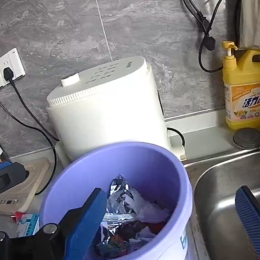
Where along the depth axis is the small blue-and-white packet near (28, 222), counting from the camera, in m? No need to be exact. about 0.41 meters
Where along the depth axis is the yellow detergent bottle near (248, 90), counting from the camera, in m? No need to be exact. about 0.41 meters
Where along the depth axis is the trash near (134, 210), counting from the camera, in m? No need to be exact. about 0.28 meters
Where along the depth axis is the spot at (83, 157), counting from the camera, in m? No need to be exact. about 0.30 meters
